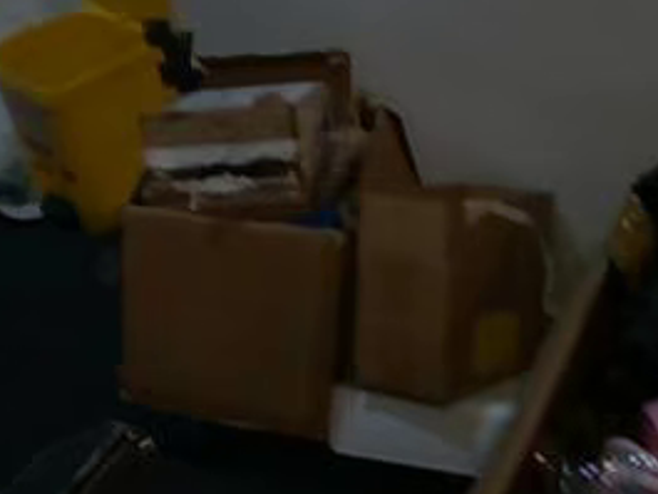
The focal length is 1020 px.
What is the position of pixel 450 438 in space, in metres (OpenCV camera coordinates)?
(0.121, 0.191, 0.999)

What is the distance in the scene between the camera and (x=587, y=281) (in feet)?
2.804

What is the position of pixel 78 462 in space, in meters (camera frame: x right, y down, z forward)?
(-0.023, 0.020, 0.092)

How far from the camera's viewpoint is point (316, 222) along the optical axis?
3.384ft

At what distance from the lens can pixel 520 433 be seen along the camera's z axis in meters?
0.724

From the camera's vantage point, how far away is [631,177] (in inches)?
40.04

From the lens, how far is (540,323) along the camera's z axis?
41.07 inches

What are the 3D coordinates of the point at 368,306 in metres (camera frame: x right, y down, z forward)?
(0.040, 0.060, 1.009)

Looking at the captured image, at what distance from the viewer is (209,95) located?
110.8 centimetres

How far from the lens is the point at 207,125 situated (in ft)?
3.458

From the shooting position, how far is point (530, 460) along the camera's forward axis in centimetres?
72.6

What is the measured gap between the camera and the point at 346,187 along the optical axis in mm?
1063
